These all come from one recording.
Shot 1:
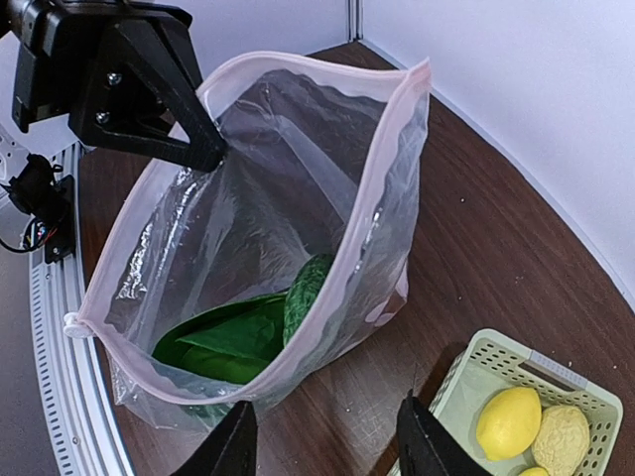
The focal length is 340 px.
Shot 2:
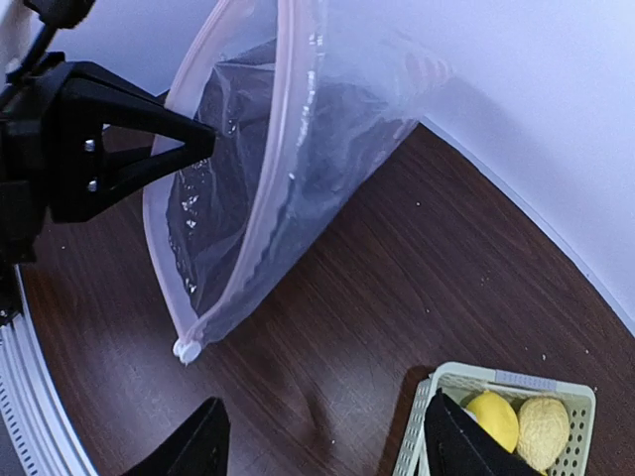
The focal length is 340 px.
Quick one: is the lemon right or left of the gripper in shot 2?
Right.

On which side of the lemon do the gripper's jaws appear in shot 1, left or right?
Left.

